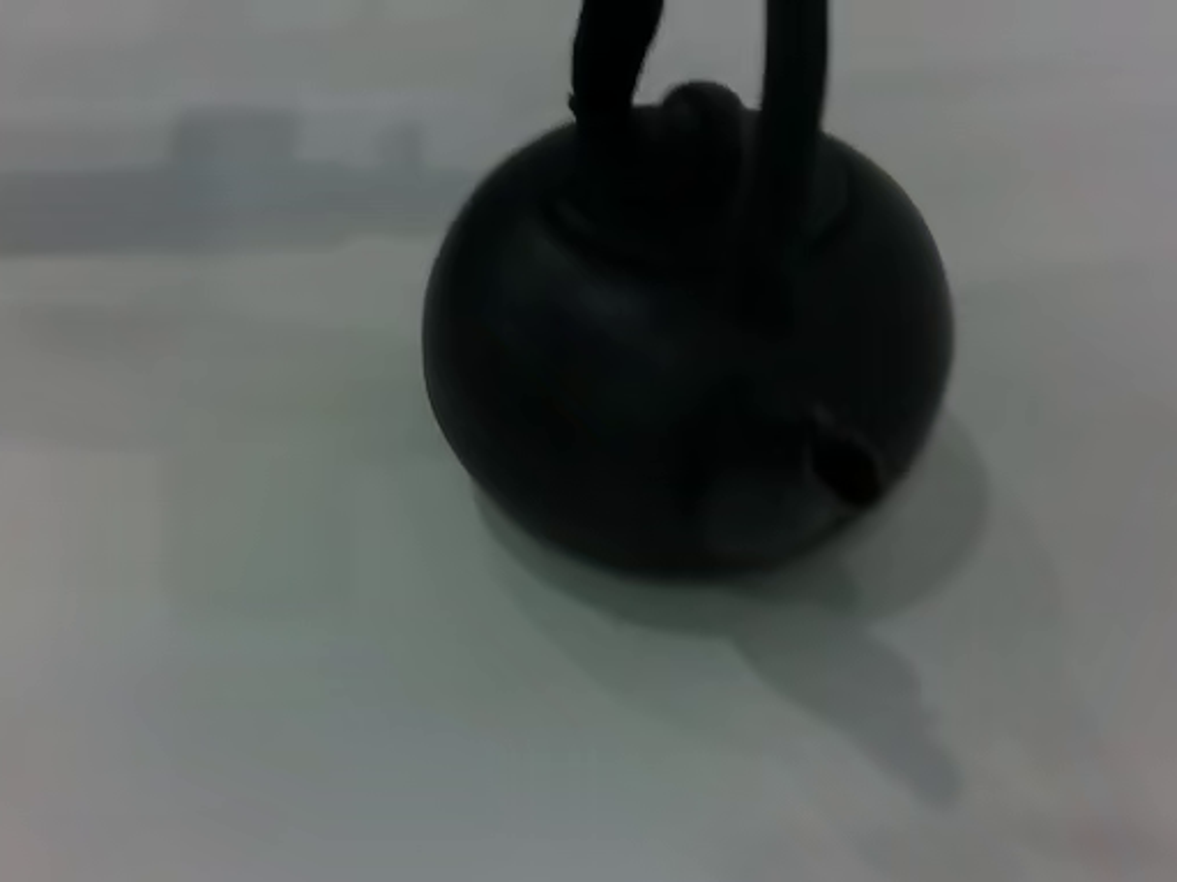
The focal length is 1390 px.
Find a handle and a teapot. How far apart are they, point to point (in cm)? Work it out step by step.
Handle: pixel (791, 93), depth ~ 27.1 cm
Teapot: pixel (652, 392), depth ~ 29.4 cm
Offset in the image plane ~ 6.0 cm
Depth offset = 29.4 - 27.1 = 2.3 cm
Distance = sqrt(offset in the image plane**2 + depth offset**2) = sqrt(6.0**2 + 2.3**2) = 6.4 cm
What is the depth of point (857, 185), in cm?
31.4
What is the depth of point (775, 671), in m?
0.33
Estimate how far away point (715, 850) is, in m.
0.30
